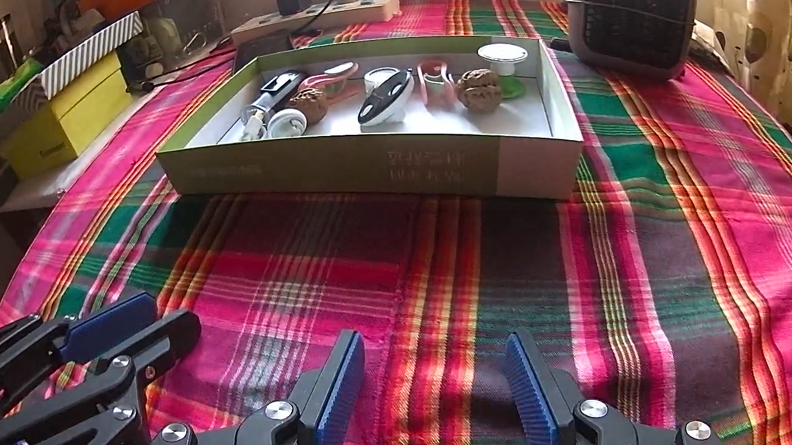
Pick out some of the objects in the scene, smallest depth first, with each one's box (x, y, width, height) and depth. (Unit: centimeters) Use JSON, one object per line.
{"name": "shallow cardboard box", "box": [158, 36, 425, 163], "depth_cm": 15.2}
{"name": "black and white mouse", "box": [358, 70, 56, 57], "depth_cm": 20.4}
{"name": "white round lid", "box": [266, 109, 41, 29], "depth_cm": 20.5}
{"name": "brown walnut", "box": [456, 69, 46, 44], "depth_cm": 21.1}
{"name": "brown walnut", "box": [288, 88, 40, 38], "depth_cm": 21.7}
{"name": "white round lid", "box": [478, 43, 50, 32], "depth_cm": 21.7}

